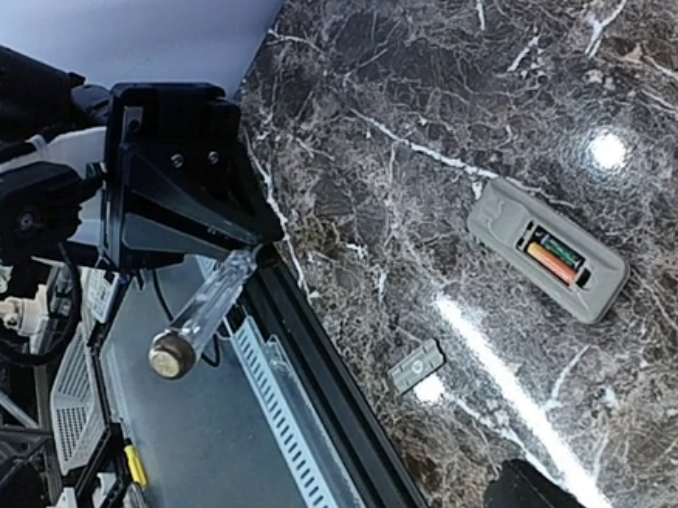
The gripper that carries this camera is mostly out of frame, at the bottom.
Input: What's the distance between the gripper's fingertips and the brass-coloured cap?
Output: 6.3 cm.
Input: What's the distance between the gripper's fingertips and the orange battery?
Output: 30.2 cm.
